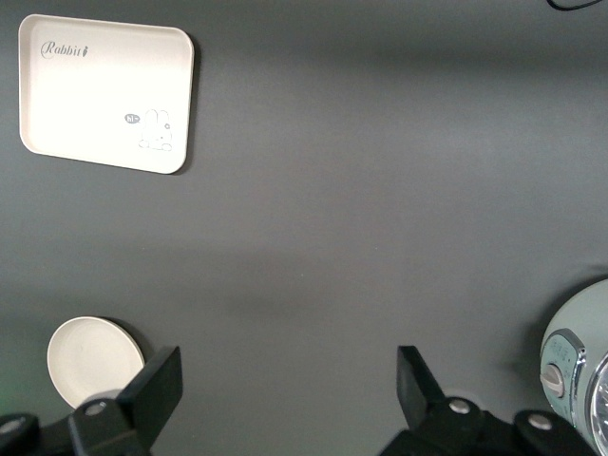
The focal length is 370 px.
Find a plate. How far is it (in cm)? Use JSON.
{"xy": [106, 85], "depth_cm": 59.5}
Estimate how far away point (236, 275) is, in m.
0.613
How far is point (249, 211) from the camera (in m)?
0.590
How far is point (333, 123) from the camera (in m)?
0.545
